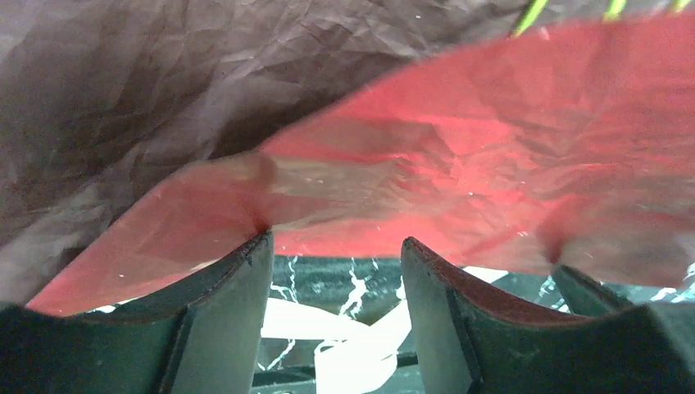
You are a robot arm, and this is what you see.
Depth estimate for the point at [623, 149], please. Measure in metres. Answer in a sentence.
Looking through the camera, the point at [623, 149] is about 0.171 m away.
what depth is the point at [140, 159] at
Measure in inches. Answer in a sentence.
Seen from the camera, the point at [140, 159] lies at a depth of 5.6 in.
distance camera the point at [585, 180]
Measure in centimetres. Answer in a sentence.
The point at [585, 180] is at a depth of 18.5 cm.
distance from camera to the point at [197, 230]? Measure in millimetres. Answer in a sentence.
The distance from the camera to the point at [197, 230] is 146 mm.
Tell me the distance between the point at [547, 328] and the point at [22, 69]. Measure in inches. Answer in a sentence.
The real-world distance between the point at [547, 328] and the point at [22, 69] is approximately 6.3 in.
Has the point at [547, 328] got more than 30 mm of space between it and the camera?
Yes
